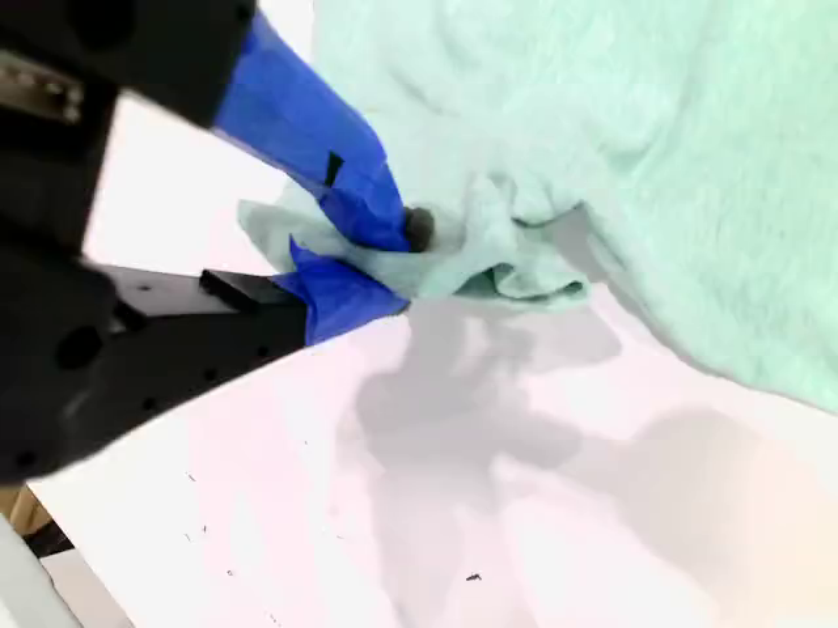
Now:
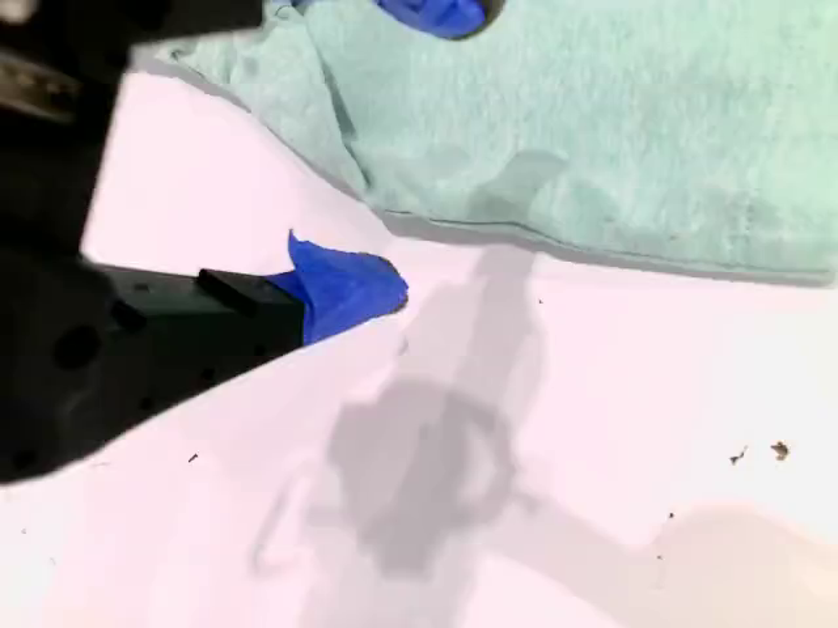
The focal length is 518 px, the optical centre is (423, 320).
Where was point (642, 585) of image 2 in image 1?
out of view
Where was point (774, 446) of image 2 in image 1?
out of view
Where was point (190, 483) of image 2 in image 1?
[475, 596]
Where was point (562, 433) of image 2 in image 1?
out of view
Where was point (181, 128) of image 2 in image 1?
[362, 66]
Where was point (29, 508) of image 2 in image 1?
[228, 535]
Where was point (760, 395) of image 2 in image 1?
out of view
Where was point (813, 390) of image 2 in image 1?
out of view
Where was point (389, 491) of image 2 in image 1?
out of view
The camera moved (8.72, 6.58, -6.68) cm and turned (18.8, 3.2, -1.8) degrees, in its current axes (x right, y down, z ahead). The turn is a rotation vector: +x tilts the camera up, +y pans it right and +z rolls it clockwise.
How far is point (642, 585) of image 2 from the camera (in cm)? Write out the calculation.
Same point in image 1: out of view, so can't triangulate
Depth by eye ~ 9.8 cm
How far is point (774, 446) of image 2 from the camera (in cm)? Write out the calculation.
Same point in image 1: out of view, so can't triangulate
Depth by eye ~ 9.1 cm
